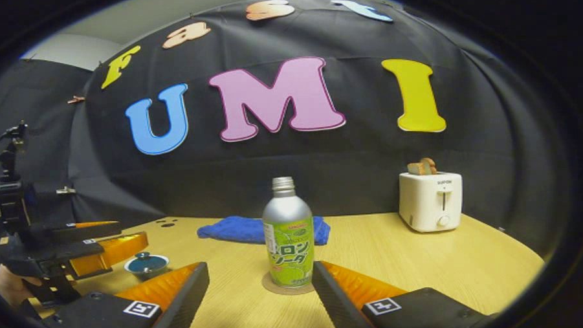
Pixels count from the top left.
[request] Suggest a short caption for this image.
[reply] Gripper reaching for a green drink bottle
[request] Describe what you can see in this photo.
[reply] A green and silver bottle stands on a light wooden table between the orange and black fingers of a gripper. Behind it are a blue cloth and a white toaster with something brown sticking out of the top. Large colourful letters are fixed to a black curtain in the background.
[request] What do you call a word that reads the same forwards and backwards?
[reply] It is called a palindrome.
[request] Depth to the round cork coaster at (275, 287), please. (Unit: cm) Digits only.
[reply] 23.6
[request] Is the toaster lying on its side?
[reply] No, it's upright.
